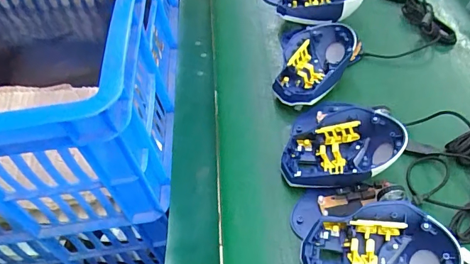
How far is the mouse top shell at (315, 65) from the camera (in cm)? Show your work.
Edges: (282, 49), (359, 49)
Physical span: about 9.3 cm
Span in the image = 359 - 282 = 77 px
Focal length: about 400 px
Distance from the camera = focal length * physical span / span in the image = 400 * 9.3 / 77 = 48.3 cm
